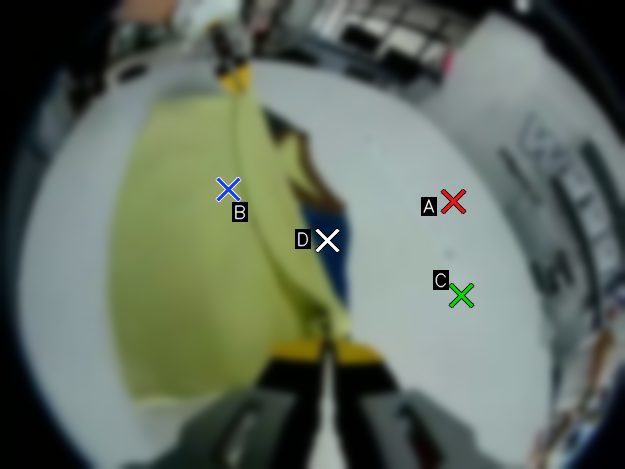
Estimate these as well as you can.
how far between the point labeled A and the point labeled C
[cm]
20.9 centimeters
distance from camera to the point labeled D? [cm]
17.5 centimeters
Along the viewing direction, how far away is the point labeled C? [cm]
22.0 centimeters
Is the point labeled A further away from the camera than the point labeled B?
Yes
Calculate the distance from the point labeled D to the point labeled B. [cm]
9.6 centimeters
